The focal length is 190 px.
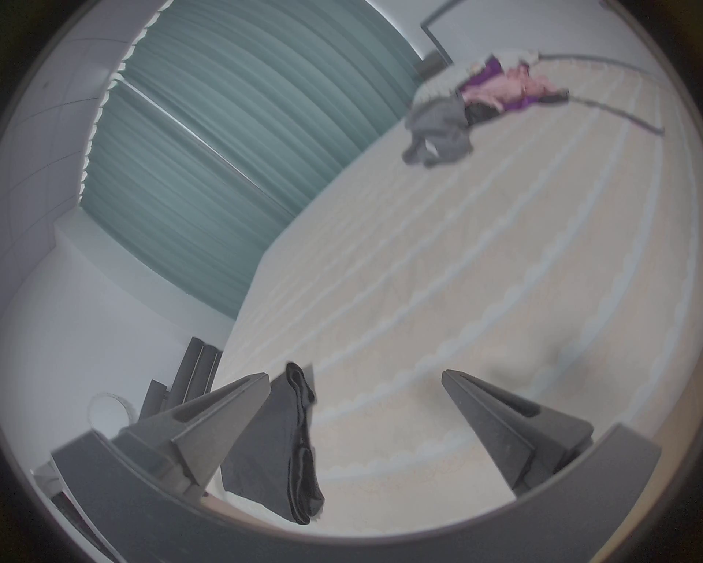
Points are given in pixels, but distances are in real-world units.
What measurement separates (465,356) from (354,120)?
1665 mm

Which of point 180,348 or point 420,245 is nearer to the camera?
point 420,245

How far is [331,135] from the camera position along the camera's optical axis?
4.073 ft

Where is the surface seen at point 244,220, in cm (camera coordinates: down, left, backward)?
(-56.5, 97.5, -156.0)

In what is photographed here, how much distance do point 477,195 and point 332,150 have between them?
1444 mm

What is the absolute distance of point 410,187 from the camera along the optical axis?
0.39 m

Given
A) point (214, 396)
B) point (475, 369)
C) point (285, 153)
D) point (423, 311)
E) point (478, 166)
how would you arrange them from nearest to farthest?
point (214, 396)
point (475, 369)
point (423, 311)
point (478, 166)
point (285, 153)

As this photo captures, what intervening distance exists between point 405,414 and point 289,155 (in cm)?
167.9

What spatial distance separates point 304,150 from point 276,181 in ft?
1.12

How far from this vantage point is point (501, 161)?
23.1cm

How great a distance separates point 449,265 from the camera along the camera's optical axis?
221mm

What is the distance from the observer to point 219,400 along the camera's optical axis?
2.12 inches

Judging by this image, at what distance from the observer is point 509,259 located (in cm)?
16.7

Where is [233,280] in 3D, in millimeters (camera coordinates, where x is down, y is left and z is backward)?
(-16, 1334, -1954)

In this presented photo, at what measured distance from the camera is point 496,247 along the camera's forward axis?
0.604 ft

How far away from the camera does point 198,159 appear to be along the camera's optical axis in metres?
1.13

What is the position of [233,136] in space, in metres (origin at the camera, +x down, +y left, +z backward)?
(-1.124, 0.912, -1.098)

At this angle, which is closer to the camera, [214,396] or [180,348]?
[214,396]

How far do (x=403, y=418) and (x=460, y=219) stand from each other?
0.856ft

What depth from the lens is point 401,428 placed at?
154mm

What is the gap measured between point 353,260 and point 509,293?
28.3 centimetres

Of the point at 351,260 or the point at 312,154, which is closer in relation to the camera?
the point at 351,260

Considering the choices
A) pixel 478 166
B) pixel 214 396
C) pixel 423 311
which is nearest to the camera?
pixel 214 396
